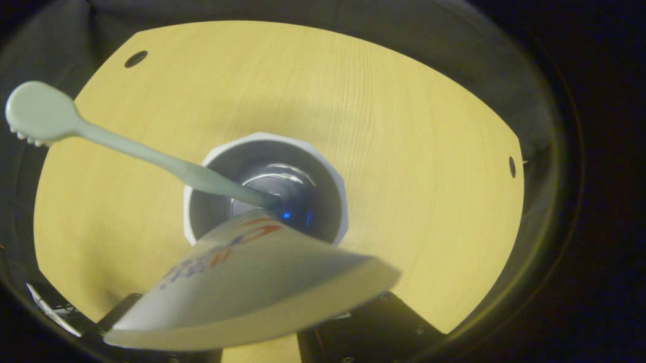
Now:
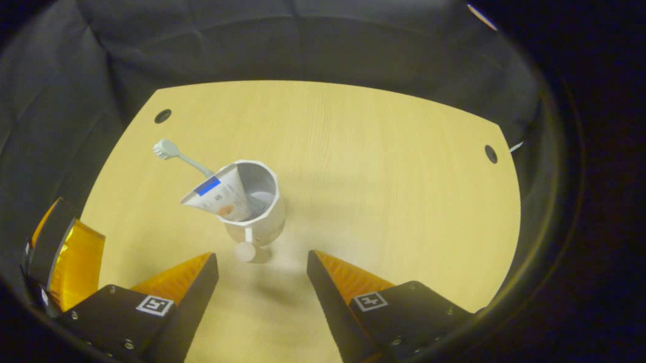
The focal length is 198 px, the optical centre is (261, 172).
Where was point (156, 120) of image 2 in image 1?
[128, 63]
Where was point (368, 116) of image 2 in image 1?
[414, 92]
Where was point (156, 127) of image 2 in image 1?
[126, 71]
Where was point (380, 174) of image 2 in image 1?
[427, 172]
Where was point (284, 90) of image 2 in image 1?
[306, 37]
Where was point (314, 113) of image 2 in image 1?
[349, 72]
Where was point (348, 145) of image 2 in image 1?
[394, 125]
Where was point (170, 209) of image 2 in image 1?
[129, 195]
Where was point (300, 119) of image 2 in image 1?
[330, 75]
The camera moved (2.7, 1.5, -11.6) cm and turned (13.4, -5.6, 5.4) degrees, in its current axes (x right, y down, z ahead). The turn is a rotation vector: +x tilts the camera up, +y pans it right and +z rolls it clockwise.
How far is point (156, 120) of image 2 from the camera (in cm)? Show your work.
Match in image 1: (128, 63)
Lens distortion: too large to triangulate
Depth by eye ≈ 44.0 cm
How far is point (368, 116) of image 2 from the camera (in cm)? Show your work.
Match in image 1: (414, 92)
Lens distortion: too large to triangulate
Depth by eye ≈ 32.1 cm
